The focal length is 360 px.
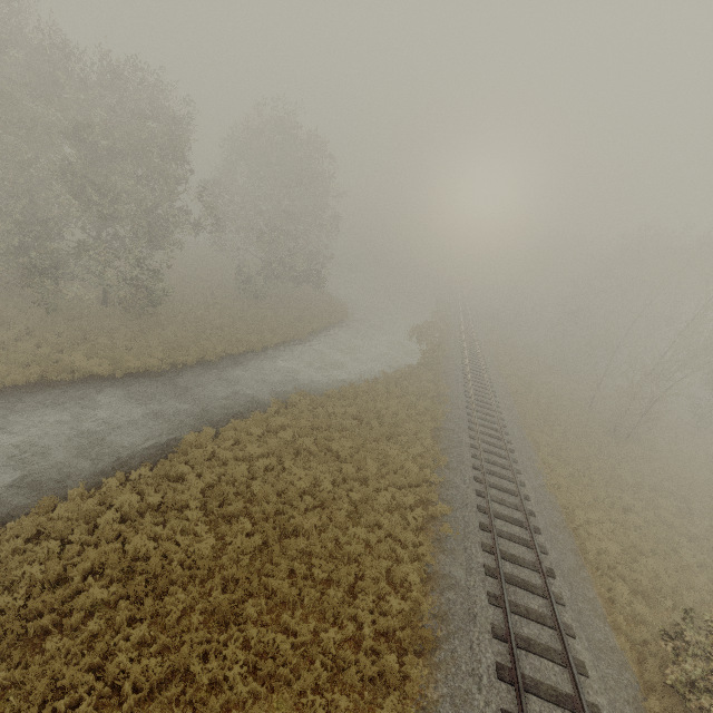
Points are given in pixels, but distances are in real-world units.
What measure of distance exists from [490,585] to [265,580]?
6872 millimetres

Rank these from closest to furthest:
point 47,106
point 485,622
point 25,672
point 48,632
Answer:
point 25,672
point 48,632
point 485,622
point 47,106

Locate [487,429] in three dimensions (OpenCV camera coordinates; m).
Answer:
(7.83, 4.36, 21.31)

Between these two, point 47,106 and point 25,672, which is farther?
point 47,106

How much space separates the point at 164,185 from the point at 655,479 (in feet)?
107

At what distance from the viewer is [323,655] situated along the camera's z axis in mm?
8820

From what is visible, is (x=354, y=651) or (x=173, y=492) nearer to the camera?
(x=354, y=651)

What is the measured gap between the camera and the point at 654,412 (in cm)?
2427

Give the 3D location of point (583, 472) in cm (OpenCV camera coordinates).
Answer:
(1286, 660, 2022)

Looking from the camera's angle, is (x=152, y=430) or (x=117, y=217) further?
(x=117, y=217)

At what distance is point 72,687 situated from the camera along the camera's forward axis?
7.14m

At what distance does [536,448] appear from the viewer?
21.7 m

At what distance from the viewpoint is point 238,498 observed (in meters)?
12.4

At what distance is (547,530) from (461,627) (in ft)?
21.5

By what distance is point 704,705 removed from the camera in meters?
8.05

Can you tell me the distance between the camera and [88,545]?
9.86m

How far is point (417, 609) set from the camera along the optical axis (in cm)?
1033

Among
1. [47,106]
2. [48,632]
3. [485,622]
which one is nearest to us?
[48,632]

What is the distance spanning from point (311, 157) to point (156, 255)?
24338 mm

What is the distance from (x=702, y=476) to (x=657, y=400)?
5.27 m

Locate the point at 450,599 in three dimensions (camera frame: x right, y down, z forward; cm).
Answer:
(277, 715, 1048)
